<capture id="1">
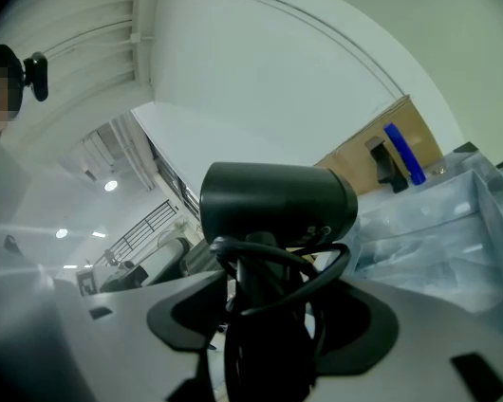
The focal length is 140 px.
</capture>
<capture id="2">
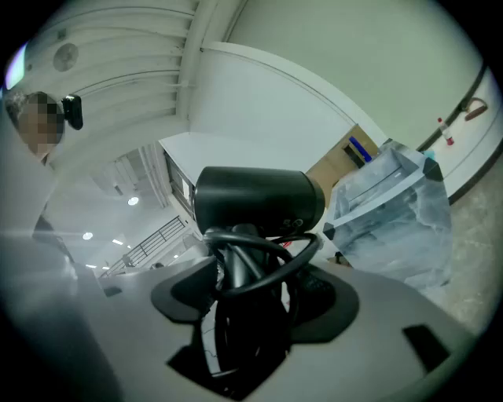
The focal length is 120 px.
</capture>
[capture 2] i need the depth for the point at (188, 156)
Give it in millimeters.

1899 mm

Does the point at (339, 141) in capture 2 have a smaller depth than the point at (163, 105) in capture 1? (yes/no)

yes

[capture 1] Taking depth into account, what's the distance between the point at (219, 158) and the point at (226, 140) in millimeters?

224 mm

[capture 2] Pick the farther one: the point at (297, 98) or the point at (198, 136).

the point at (198, 136)

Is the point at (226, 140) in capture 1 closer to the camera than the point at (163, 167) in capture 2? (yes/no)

yes

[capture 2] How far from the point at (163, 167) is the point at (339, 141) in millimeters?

4775 mm

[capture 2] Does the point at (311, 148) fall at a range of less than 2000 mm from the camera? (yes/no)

yes

